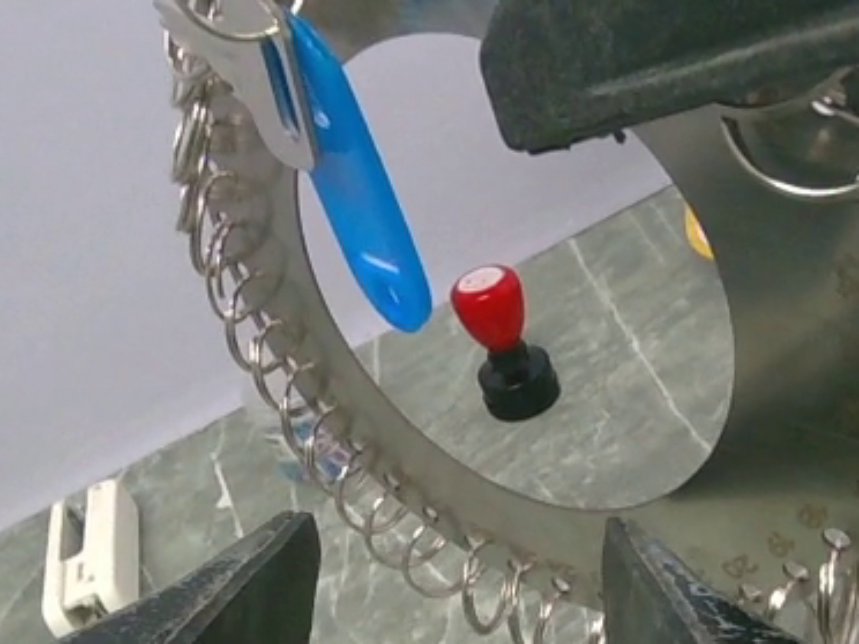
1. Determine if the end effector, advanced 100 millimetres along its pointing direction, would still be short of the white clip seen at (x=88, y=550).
yes
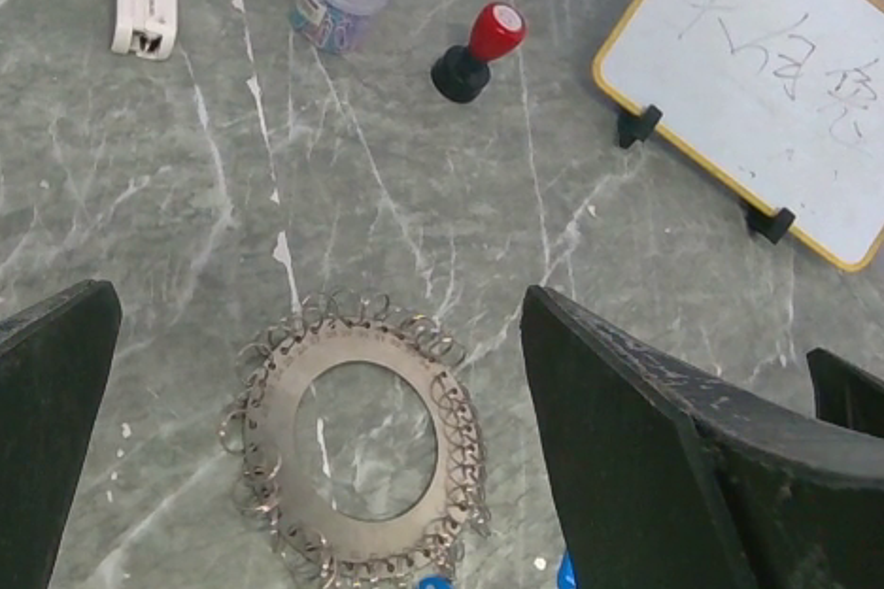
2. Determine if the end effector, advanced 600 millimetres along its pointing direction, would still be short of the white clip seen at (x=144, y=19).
no
